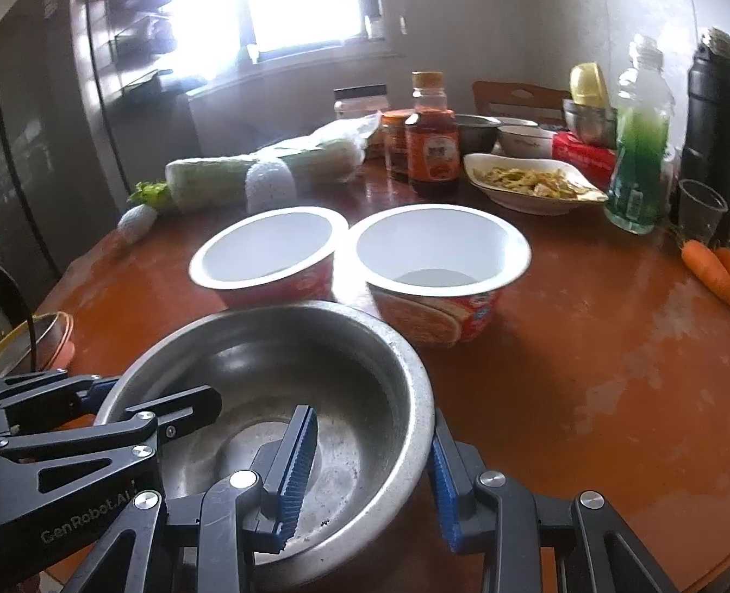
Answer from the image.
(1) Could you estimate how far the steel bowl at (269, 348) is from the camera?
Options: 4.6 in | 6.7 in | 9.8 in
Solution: 6.7 in
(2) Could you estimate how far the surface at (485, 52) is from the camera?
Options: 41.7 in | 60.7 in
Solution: 41.7 in
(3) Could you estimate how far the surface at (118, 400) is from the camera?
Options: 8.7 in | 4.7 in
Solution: 4.7 in
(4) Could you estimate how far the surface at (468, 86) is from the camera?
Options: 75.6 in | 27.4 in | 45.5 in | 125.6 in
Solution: 45.5 in
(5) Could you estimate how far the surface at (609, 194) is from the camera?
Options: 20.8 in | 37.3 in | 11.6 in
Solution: 11.6 in
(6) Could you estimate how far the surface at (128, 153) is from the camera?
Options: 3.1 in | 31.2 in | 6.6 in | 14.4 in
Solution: 31.2 in
